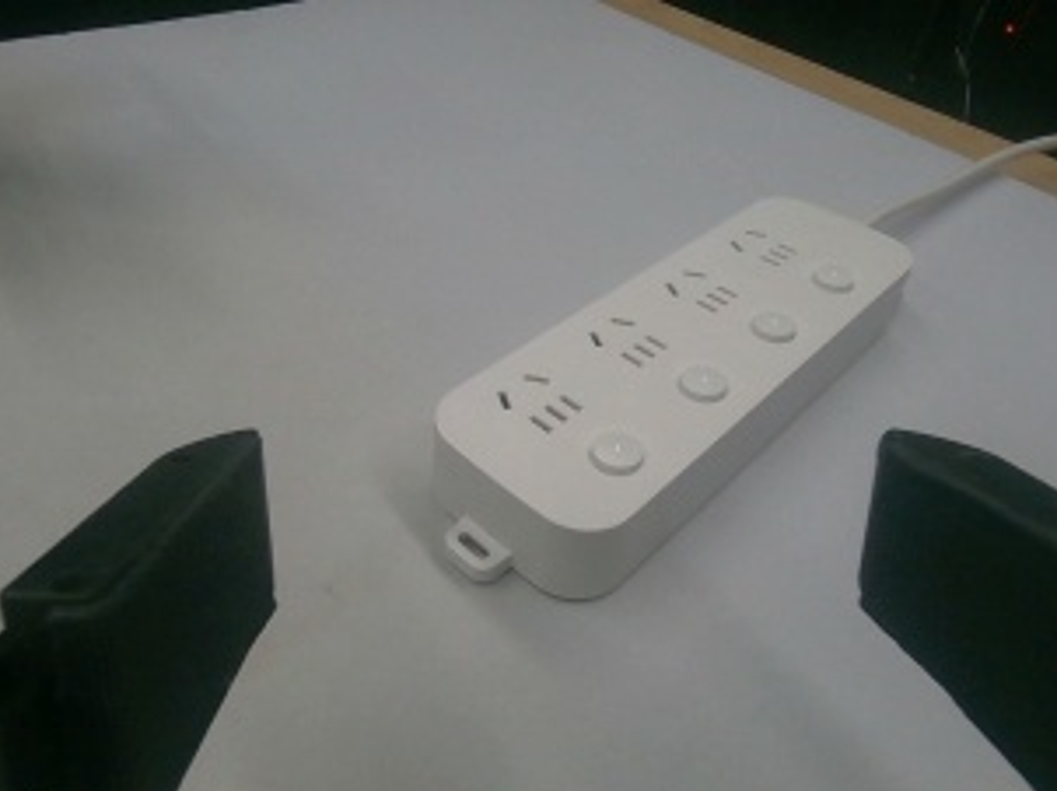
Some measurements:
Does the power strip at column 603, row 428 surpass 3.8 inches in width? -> No.
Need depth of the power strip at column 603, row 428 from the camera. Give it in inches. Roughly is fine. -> 8 inches.
